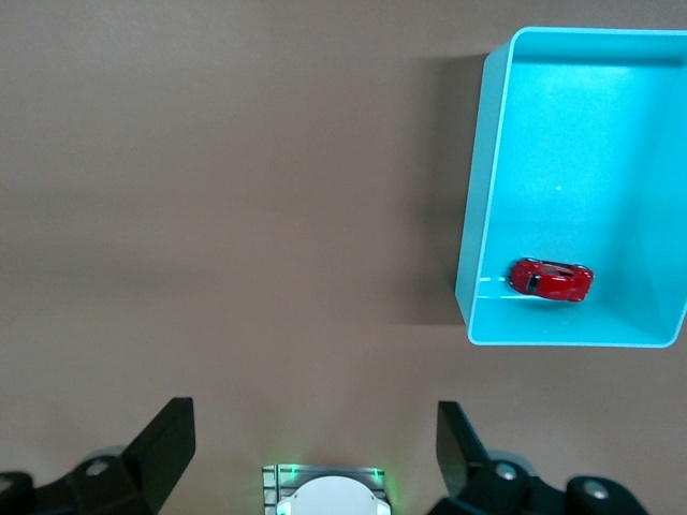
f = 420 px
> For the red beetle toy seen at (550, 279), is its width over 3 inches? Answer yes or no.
no
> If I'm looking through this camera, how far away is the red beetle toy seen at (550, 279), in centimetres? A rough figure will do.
roughly 51 centimetres
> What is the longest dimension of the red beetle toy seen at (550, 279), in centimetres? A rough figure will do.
roughly 10 centimetres
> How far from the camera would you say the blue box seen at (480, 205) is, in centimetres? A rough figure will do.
roughly 44 centimetres
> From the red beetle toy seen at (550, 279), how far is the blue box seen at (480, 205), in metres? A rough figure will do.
roughly 0.15 metres
